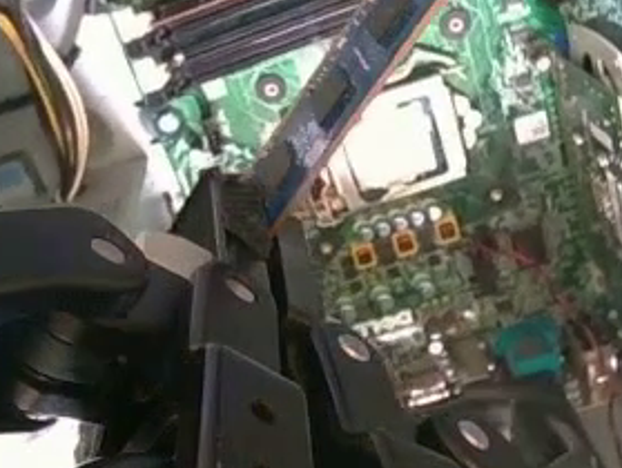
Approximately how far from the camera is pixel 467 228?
39.0 centimetres

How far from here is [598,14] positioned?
1.161 ft

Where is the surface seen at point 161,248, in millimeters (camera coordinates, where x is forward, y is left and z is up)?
(128, 22, -2)

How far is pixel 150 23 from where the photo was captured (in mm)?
321

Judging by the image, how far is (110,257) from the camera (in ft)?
0.36

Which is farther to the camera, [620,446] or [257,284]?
[620,446]

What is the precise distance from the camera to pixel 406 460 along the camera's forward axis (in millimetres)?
95

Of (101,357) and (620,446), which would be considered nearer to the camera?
(101,357)

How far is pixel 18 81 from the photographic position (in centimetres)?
35.4

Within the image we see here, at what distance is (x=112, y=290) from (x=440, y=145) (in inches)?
10.87

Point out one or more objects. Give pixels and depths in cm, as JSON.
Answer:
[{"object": "ram", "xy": [395, 16], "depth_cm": 14.8}]

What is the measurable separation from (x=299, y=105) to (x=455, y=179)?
0.727 feet

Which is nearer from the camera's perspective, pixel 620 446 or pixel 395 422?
pixel 395 422

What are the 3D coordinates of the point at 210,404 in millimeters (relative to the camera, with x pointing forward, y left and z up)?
(87, 10, -17)

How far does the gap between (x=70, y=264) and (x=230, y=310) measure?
25 mm

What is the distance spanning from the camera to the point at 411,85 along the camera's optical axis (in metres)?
0.36

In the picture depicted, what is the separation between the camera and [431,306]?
0.41m
